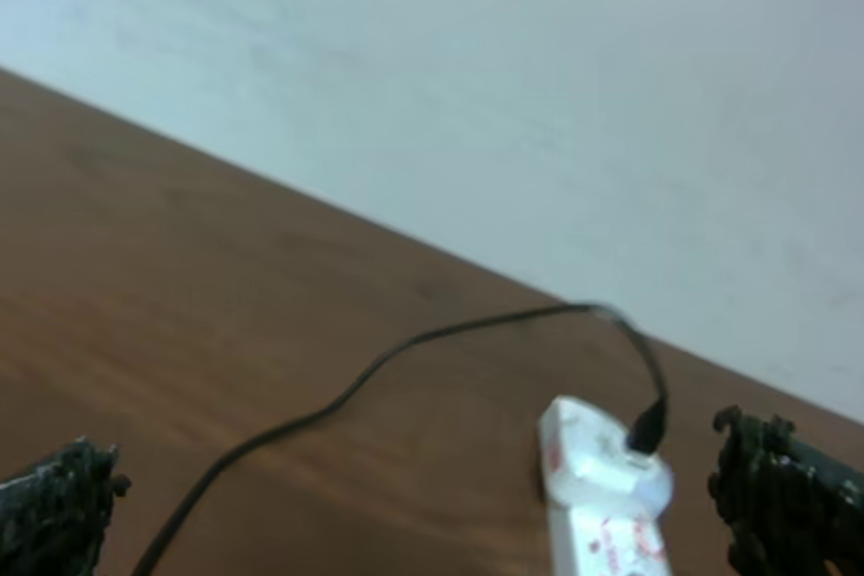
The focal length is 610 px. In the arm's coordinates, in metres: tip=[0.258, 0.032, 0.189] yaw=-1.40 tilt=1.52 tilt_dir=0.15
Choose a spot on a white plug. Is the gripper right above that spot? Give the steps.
White plug: at (608, 484)
Where the gripper would land: below the image
Error right in the image ~ 0.175 m
Error up in the image ~ 0.179 m
Image right, in the arm's axes = (cos(yaw), sin(yaw)) = (cos(-1.40), sin(-1.40)) = (0.170, -0.985)
Image up, in the arm's axes = (-sin(yaw), cos(yaw)) = (0.985, 0.170)
Move = error right * image right + error up * image up = 0.175 * (0.170, -0.985) + 0.179 * (0.985, 0.170) = (0.206, -0.142) m
Goal = tip + move = (0.258, 0.032) + (0.206, -0.142) = (0.464, -0.110) m
Length of the move = sqrt(0.206**2 + (-0.142)**2) = 0.250 m
Lined up (within 0.02 m)? 0.250 >= 0.02, so no
